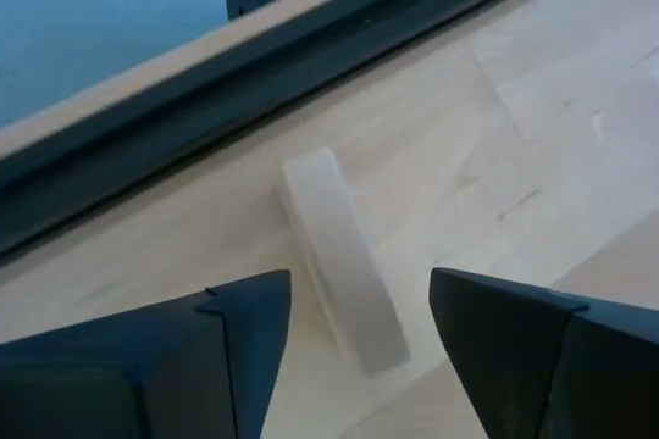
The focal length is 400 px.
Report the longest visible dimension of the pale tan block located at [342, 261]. Somewhere around 7.5 cm.
